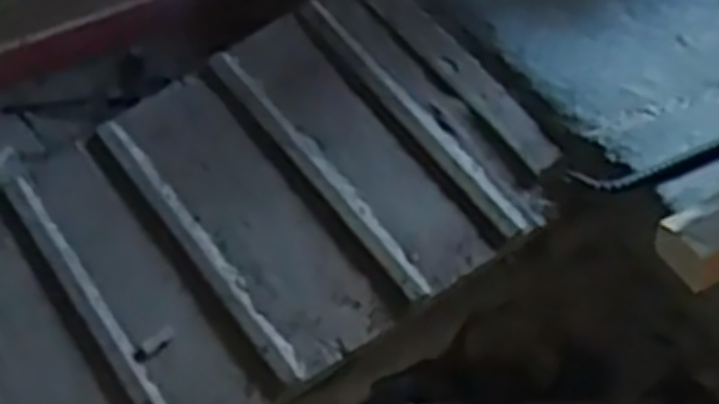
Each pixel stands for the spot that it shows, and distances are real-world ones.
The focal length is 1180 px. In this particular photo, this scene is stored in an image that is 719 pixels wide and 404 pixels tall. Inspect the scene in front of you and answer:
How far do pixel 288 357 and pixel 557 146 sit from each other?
0.515m

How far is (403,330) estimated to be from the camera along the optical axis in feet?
5.603

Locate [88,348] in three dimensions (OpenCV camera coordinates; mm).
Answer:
(-413, 224, 1833)

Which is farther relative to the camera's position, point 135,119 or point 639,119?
point 135,119

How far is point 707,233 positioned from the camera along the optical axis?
1482 millimetres

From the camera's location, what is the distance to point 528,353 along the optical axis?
5.723 feet

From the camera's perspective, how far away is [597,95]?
6.129 feet

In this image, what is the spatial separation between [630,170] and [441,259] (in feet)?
1.000

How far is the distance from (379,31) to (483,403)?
0.710 meters

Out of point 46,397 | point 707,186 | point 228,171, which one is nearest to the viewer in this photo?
point 707,186

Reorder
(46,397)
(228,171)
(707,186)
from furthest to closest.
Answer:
(228,171), (46,397), (707,186)

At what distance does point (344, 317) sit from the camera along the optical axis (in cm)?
173.2

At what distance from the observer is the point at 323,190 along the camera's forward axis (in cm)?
189.1

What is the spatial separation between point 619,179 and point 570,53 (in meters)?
0.363

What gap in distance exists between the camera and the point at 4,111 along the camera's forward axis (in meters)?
2.364

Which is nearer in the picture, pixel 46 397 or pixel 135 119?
pixel 46 397

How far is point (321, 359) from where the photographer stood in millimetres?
1681

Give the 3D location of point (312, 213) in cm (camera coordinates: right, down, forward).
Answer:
(-7.4, 1.9, 187.3)

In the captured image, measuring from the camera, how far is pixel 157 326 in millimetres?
1822

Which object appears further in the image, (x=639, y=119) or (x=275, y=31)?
(x=275, y=31)

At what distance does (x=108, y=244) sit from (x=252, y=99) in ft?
1.156

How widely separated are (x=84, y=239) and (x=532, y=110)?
0.769 meters

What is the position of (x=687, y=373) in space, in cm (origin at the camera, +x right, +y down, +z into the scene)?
(49.0, 25.7, 172.9)
